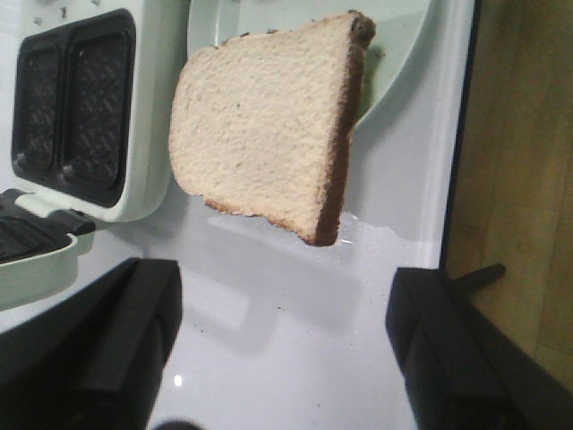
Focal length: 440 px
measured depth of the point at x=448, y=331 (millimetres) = 86
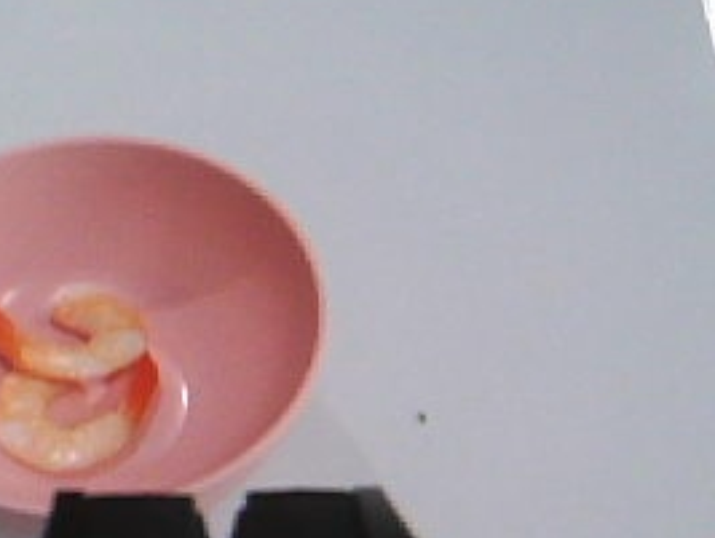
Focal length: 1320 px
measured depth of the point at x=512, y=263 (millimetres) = 471
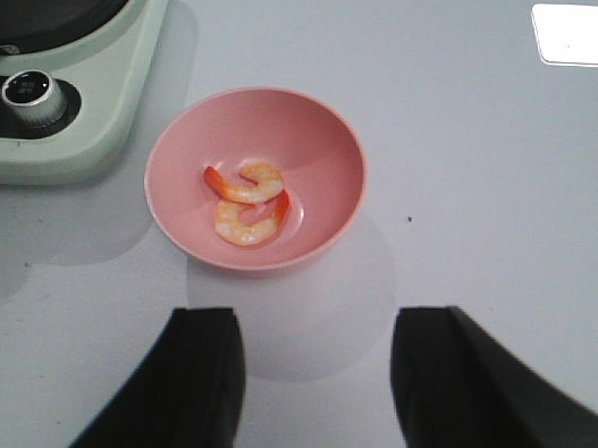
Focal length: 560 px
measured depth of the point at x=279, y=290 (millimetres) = 363
